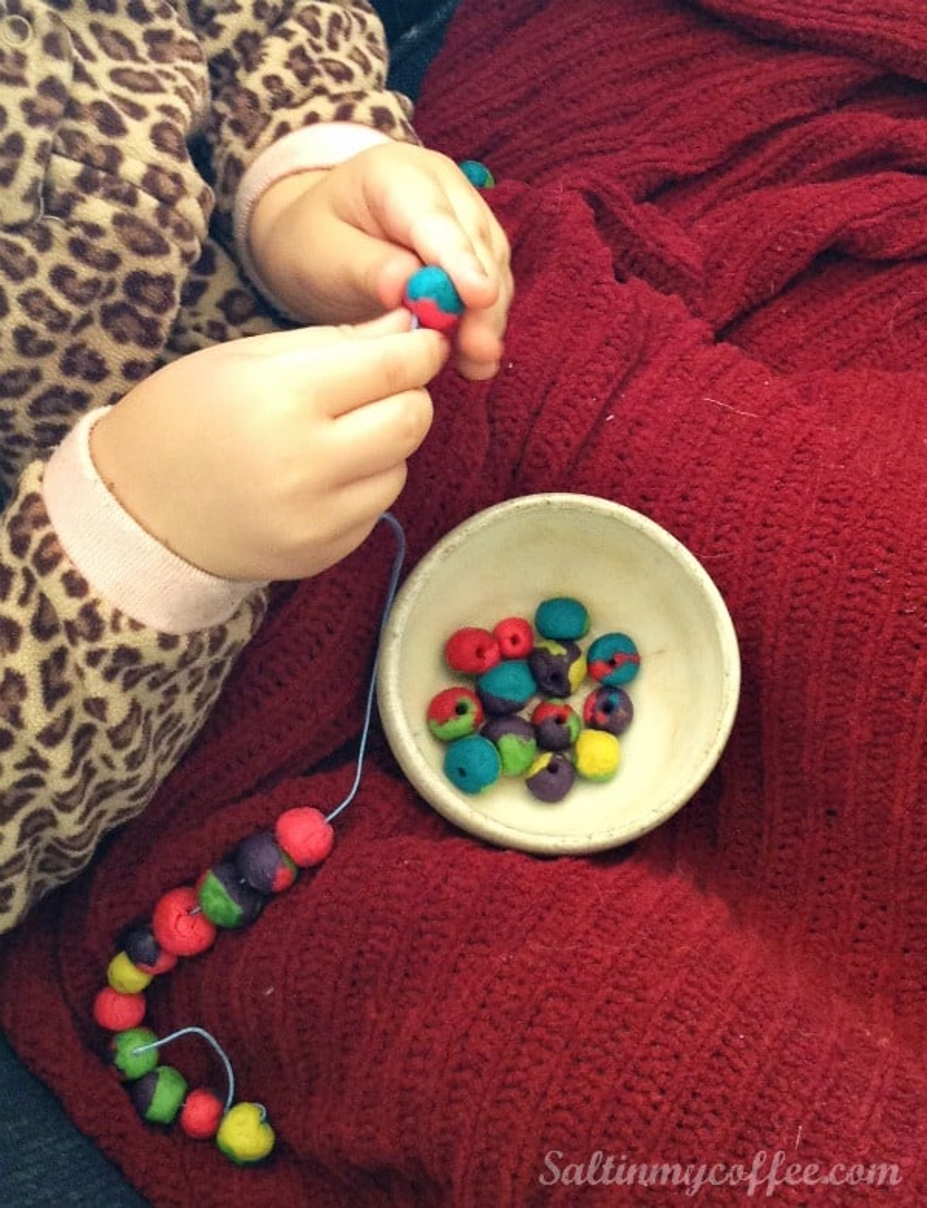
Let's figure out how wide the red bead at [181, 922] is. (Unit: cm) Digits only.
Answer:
2.0
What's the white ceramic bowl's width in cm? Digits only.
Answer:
10.4
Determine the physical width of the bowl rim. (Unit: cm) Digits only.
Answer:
10.3
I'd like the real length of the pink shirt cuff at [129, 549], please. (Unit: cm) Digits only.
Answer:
5.8
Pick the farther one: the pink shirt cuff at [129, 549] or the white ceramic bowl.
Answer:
white ceramic bowl
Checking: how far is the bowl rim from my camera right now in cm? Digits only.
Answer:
51.4
